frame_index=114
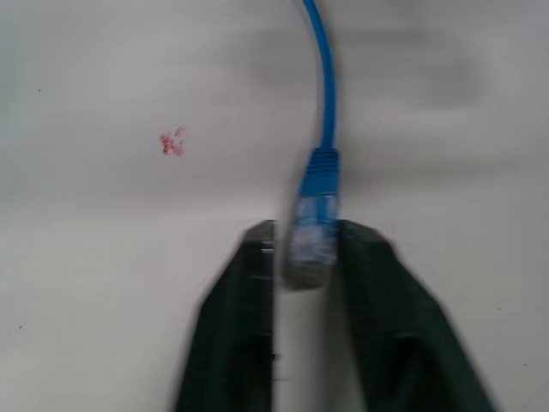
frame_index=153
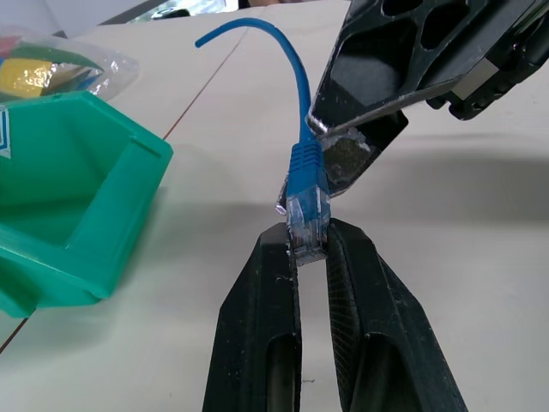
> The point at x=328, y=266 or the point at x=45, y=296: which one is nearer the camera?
the point at x=328, y=266
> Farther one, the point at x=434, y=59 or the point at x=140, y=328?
the point at x=140, y=328
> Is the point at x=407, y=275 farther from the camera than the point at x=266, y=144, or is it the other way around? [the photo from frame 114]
the point at x=266, y=144
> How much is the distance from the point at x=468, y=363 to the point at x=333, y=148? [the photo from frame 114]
6.7 cm
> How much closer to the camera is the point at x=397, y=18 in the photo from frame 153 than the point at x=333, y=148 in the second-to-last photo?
2.7 cm
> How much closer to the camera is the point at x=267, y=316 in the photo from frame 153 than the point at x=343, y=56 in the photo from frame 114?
5.9 cm
